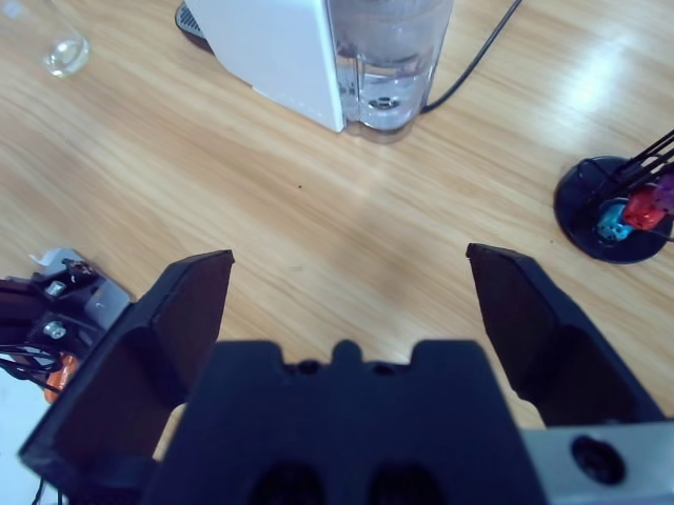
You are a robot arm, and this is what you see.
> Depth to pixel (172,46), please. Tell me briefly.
It's 39.7cm away.
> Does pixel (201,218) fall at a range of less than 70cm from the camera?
Yes
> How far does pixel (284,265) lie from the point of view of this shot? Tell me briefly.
I'd say 32.4cm.
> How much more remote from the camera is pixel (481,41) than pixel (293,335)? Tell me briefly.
Approximately 5.2cm.
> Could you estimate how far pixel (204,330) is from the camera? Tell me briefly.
Maybe 9.7cm.
